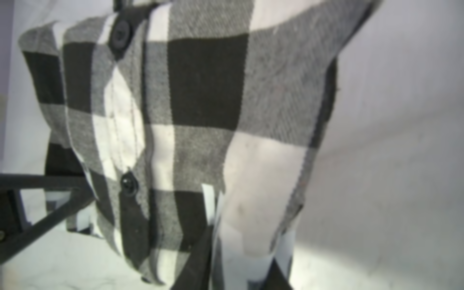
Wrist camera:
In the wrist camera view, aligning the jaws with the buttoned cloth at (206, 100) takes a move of 0.010 metres left and 0.069 metres up.
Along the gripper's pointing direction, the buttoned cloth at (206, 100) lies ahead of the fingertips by 0.012 metres.
